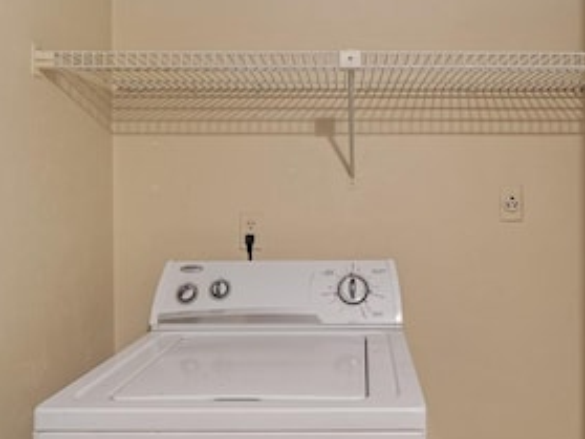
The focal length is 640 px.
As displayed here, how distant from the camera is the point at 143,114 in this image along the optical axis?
2396 millimetres

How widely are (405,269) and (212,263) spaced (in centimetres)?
69

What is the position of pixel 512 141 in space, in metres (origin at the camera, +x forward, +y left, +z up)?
(2.27, -0.81, 0.28)

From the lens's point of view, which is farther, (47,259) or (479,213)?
(479,213)

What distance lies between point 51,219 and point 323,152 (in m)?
0.93

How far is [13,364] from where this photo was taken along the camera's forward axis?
169cm

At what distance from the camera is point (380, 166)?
91.6 inches

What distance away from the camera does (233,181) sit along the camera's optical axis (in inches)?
93.8

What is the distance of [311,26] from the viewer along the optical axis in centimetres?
233

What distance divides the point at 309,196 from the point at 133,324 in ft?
2.60

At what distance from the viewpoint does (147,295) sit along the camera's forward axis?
7.96 feet

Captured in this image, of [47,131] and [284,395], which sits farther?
[47,131]

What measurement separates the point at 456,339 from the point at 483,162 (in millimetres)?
653

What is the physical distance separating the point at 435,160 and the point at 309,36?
0.64m

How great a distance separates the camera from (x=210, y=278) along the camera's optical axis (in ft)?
7.05

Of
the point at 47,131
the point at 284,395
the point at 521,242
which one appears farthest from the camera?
the point at 521,242

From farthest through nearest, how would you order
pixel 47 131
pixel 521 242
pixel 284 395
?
pixel 521 242
pixel 47 131
pixel 284 395

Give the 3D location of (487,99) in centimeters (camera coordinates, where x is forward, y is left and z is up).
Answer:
(226, -71, 44)

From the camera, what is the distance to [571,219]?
89.2 inches

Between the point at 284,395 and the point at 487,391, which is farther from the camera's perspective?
the point at 487,391

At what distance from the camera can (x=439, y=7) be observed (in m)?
2.29

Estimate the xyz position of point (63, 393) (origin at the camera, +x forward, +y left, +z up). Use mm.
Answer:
(1479, 486, -374)

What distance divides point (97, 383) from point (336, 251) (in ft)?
3.40
